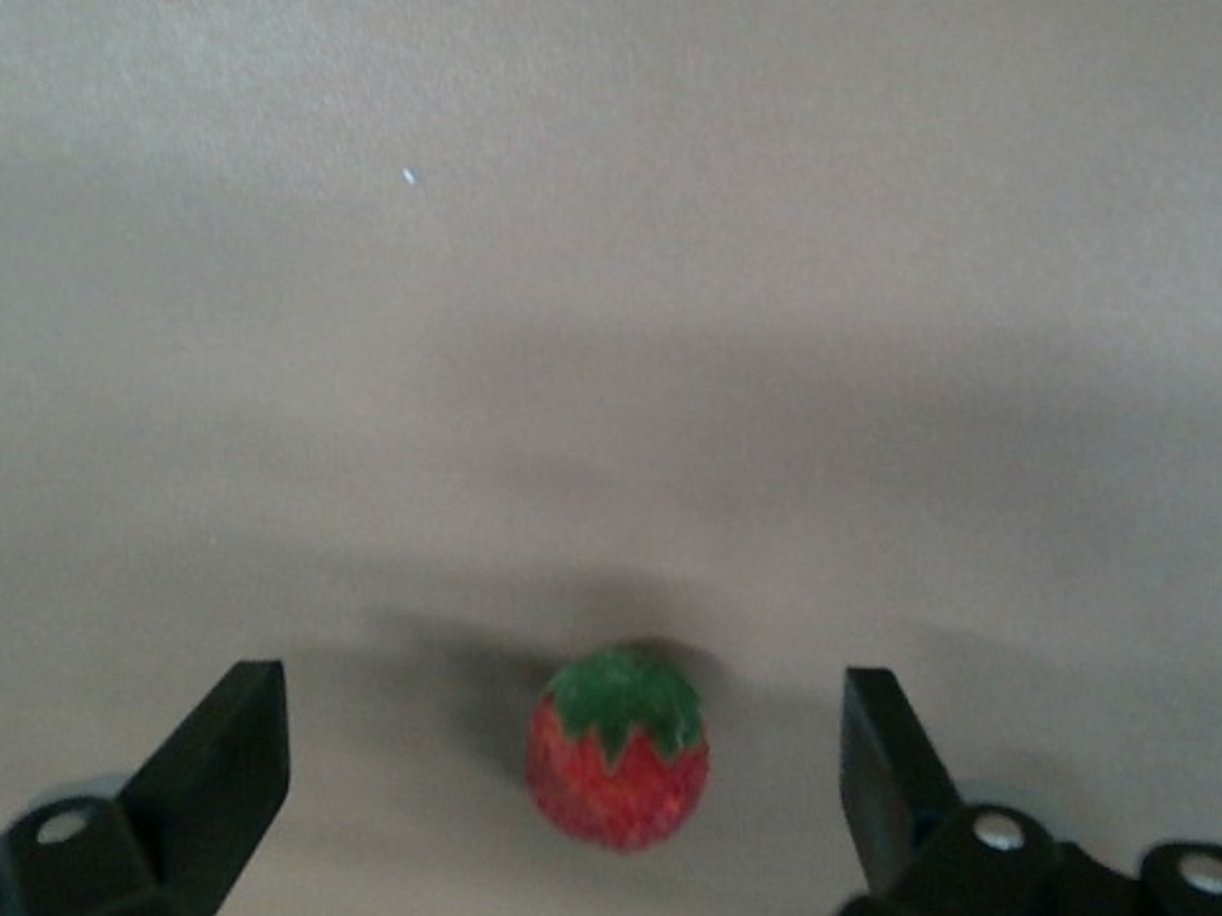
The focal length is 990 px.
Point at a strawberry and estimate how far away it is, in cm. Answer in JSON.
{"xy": [618, 736], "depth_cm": 16.5}
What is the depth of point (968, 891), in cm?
9.7
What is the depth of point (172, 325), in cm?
18.1
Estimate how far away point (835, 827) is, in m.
0.19
